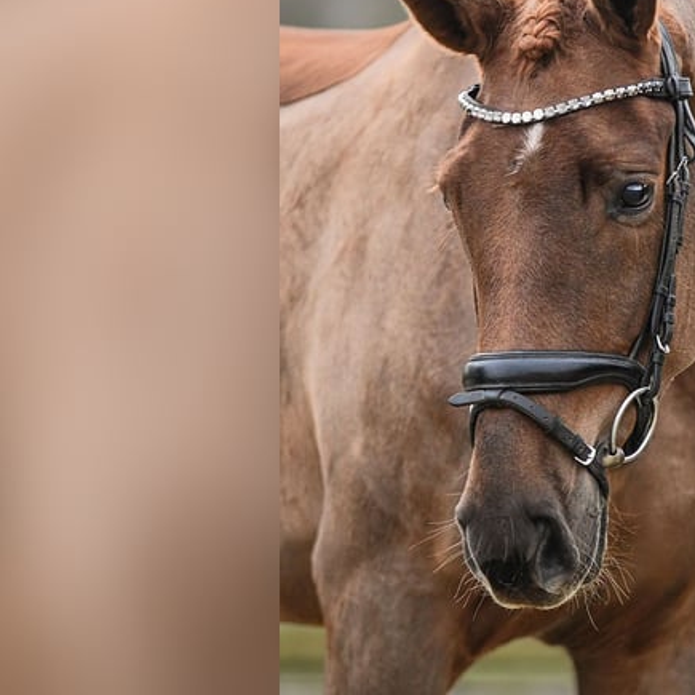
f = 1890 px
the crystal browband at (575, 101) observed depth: 1.8 meters
